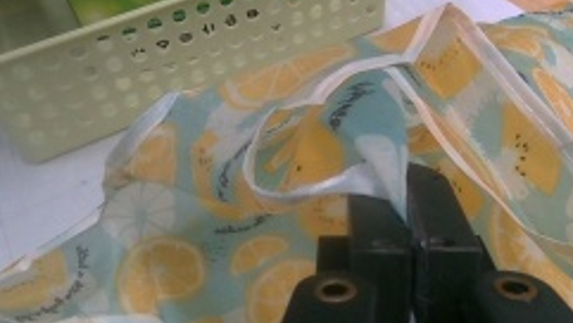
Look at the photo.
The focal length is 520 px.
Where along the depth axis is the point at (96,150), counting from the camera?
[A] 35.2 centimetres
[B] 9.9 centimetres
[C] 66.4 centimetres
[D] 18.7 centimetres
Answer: A
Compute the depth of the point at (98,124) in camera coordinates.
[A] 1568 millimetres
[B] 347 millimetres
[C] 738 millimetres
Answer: B
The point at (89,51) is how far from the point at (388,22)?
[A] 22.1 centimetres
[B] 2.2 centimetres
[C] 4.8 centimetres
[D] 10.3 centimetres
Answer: A
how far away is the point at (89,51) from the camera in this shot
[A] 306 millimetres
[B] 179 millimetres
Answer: A
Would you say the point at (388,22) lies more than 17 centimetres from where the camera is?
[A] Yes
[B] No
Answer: A
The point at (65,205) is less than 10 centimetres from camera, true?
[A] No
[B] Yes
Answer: A
